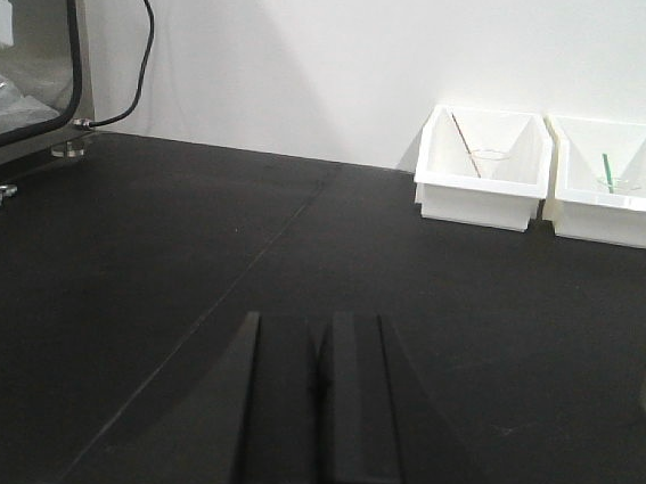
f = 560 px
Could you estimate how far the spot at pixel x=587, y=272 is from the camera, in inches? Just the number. 23.9
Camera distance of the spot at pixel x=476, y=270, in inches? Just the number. 23.5
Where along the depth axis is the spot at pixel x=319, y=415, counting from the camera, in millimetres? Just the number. 86
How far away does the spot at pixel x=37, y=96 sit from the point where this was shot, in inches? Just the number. 33.4
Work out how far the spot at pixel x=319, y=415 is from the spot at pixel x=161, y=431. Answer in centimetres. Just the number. 2.3
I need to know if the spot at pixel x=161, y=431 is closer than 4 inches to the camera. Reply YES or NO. YES
